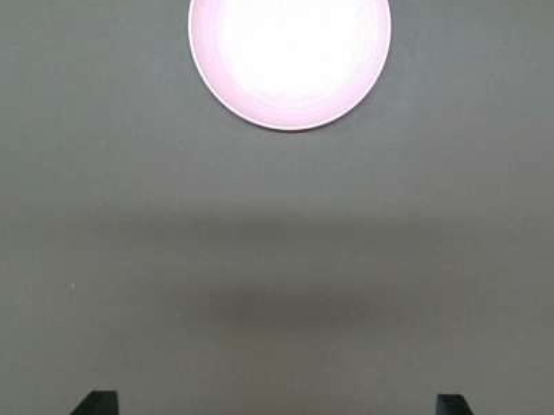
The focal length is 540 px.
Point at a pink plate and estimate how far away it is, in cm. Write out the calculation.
Position in the image: (288, 11)
Edge pixels: (189, 26), (389, 26)
Size in the image = 389 − 189 = 200 px
True size ≈ 19.7 cm
Depth = focal length × true size ÷ size in the image = 540 × 19.7 ÷ 200 = 53.2 cm
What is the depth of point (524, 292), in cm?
59.2
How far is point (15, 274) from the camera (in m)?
0.575
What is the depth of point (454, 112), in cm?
56.2
